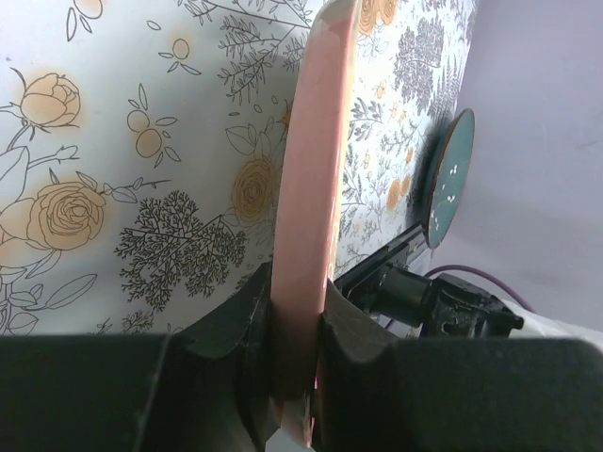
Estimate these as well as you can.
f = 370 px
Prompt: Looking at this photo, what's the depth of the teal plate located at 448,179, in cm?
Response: That's 61 centimetres.

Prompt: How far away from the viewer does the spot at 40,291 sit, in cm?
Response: Around 13 centimetres.

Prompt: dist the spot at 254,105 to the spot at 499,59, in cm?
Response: 54 centimetres

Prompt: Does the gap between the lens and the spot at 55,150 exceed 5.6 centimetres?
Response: Yes.

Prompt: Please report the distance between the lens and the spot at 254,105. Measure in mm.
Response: The camera is 201 millimetres from the spot at 254,105.

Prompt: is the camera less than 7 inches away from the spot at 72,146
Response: Yes.

